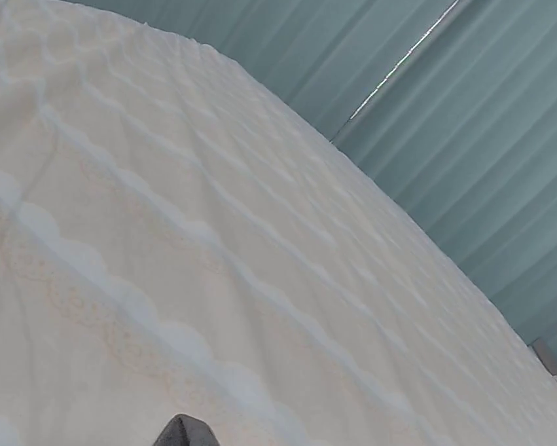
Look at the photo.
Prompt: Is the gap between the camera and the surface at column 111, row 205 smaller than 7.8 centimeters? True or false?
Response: false

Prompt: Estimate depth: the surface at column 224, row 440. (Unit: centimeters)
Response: Estimated at 10.7 centimeters.

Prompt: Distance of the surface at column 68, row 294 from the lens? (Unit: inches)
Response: Approximately 4.5 inches.

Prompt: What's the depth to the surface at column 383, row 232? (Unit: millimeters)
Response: Its depth is about 561 millimeters.

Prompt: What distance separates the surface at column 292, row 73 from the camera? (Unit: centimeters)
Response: 131.2 centimeters from the camera.

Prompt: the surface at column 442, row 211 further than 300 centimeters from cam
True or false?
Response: false

